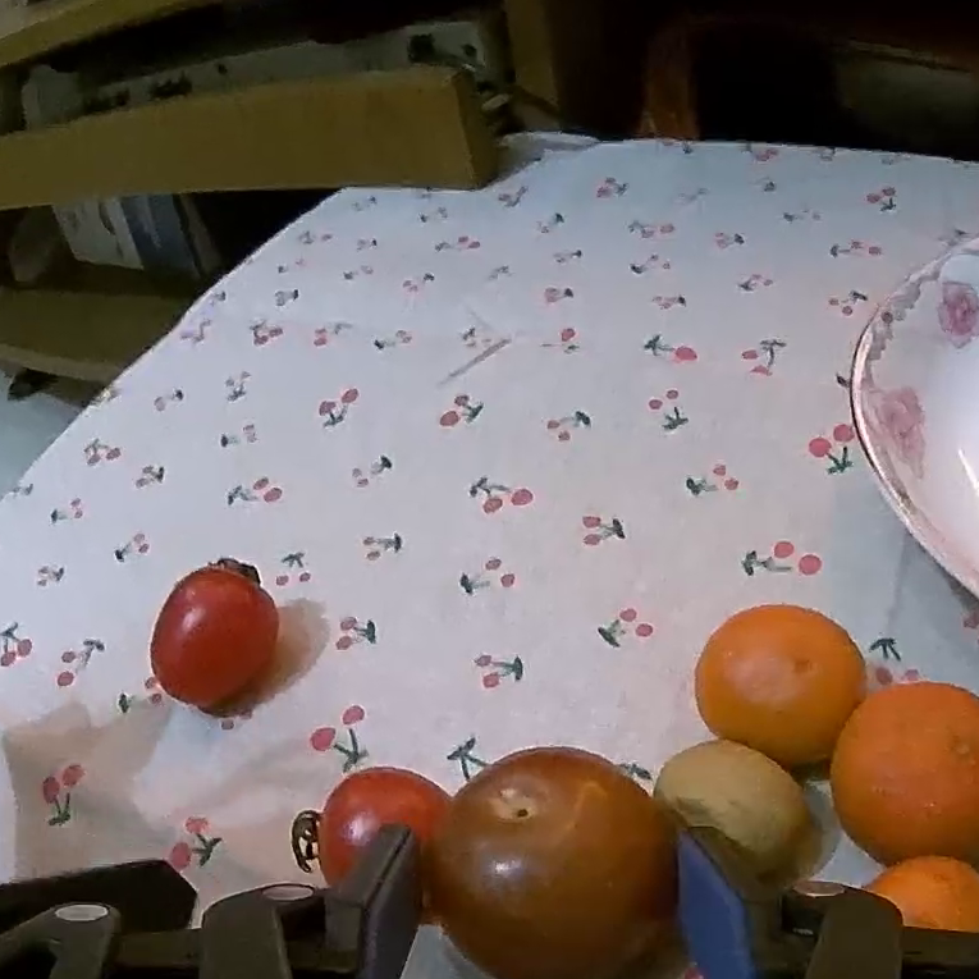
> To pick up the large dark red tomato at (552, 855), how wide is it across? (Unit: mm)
About 37 millimetres across.
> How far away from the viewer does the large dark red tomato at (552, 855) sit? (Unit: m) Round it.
It's roughly 0.13 metres from the lens.
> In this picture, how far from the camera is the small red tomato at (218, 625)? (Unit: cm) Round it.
Maybe 21 centimetres.
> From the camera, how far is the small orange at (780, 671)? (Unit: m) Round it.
Depth: 0.17 metres.
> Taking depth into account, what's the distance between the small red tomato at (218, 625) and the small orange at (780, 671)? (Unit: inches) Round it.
Best guess: 5 inches.
